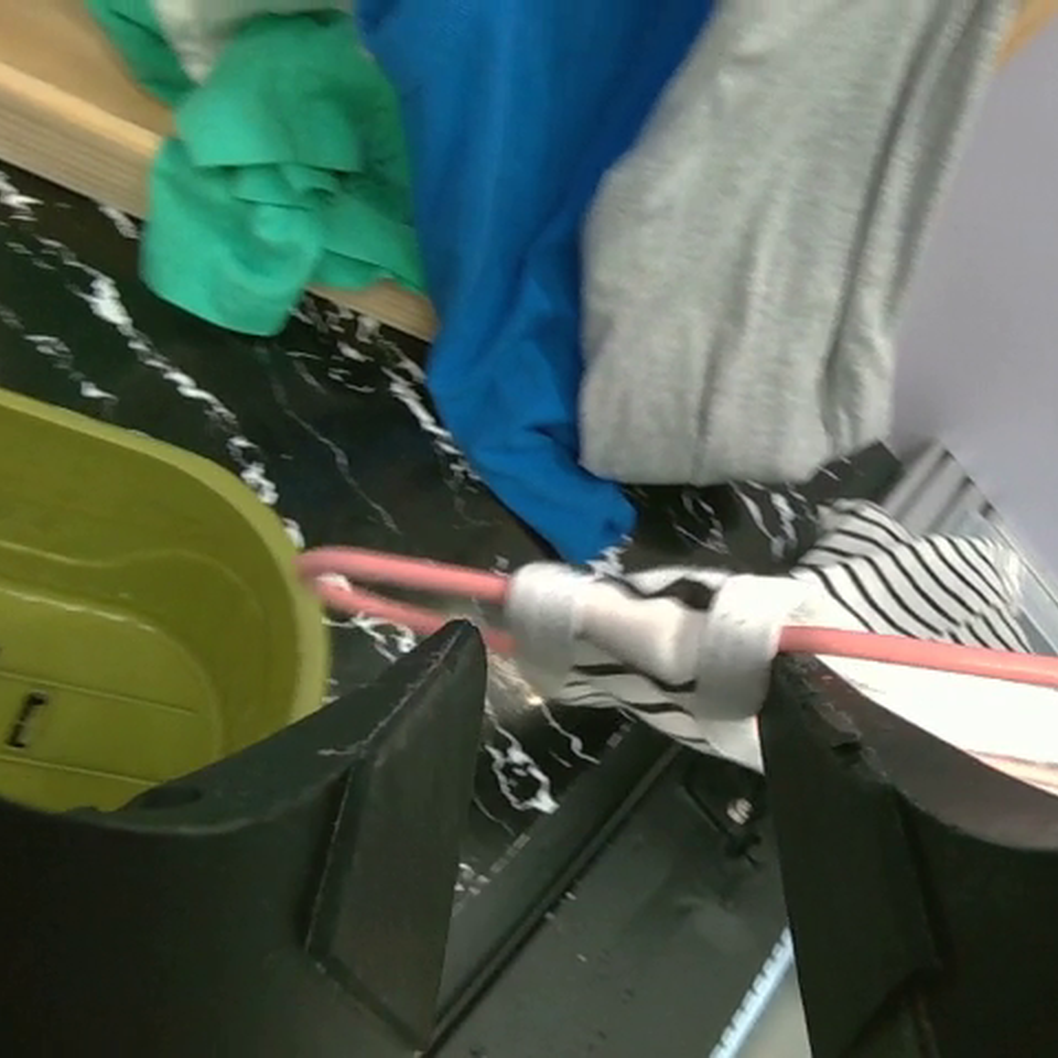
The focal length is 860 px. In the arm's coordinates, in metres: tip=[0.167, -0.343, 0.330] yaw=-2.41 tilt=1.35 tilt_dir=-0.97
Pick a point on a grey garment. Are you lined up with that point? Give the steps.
Grey garment: pixel (750, 241)
Going straight down, the gripper lands at: (622, 648)
Offset right in the picture ≈ 0.162 m
Offset up in the picture ≈ 0.310 m
Picture right, in the arm's axes = (cos(yaw), sin(yaw)) = (cos(-2.41), sin(-2.41)) = (-0.744, -0.668)
Picture up, in the arm's axes = (-sin(yaw), cos(yaw)) = (0.668, -0.744)
Move = offset right × picture right + offset up × picture up = 0.162 × (-0.744, -0.668) + 0.310 × (0.668, -0.744) = (0.087, -0.339) m
Goal = tip + move = (0.167, -0.343) + (0.087, -0.339) = (0.254, -0.682) m
Distance to move = √(0.087² + (-0.339)²) = 0.350 m
Lined up (within 0.02 m)? 0.350 ≥ 0.02, so no
